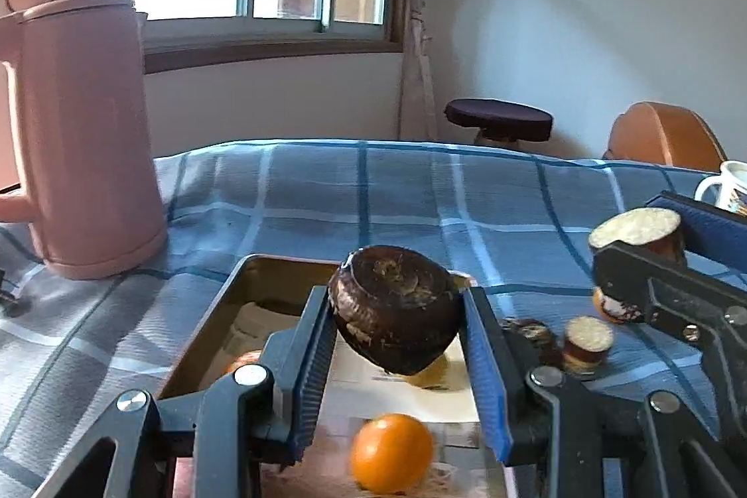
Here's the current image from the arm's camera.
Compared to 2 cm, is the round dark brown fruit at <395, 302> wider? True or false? True
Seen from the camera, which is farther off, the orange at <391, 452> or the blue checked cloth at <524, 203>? blue checked cloth
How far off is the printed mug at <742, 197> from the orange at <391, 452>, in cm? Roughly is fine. 49
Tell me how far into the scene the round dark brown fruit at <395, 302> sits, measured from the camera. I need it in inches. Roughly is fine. 4
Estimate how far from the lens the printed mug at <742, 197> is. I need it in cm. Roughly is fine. 36
